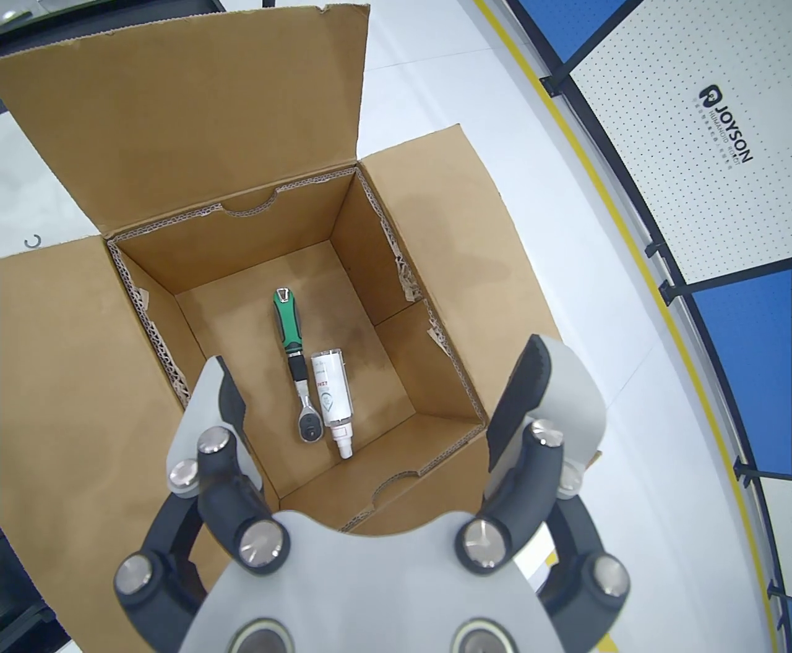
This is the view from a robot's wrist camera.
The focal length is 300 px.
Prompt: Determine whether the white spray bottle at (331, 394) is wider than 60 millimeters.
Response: No

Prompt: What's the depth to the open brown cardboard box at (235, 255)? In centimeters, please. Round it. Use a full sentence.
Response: The open brown cardboard box at (235, 255) appears at a camera distance of 35 centimeters.

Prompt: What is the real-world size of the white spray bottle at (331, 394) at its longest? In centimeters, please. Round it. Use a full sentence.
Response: The object referred to as the white spray bottle at (331, 394) is roughly 13 centimeters long.

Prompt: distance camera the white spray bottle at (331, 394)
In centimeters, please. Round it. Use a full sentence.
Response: In camera coordinates, the white spray bottle at (331, 394) has a depth of 36 centimeters.

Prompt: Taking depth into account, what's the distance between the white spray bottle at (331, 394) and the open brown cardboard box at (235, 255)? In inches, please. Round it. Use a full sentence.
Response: A string stretched from the white spray bottle at (331, 394) to the open brown cardboard box at (235, 255) would measure 8 inches.

